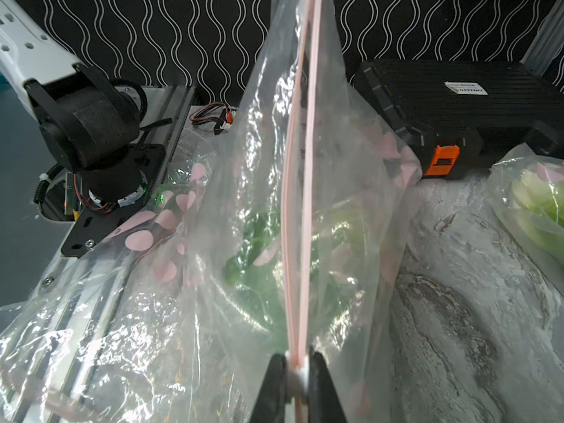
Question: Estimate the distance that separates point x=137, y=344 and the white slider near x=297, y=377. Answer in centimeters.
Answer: About 26.0 cm.

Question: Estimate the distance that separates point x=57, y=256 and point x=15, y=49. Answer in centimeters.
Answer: About 19.9 cm.

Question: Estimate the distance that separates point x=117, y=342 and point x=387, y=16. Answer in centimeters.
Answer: About 63.1 cm.

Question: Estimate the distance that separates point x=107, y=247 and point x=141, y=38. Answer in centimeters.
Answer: About 39.7 cm.

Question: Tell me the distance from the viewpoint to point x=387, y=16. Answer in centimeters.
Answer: About 50.9 cm from the camera.

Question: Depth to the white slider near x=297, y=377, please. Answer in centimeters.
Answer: That's 7.4 cm.

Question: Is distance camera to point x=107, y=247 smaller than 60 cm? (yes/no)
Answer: Yes

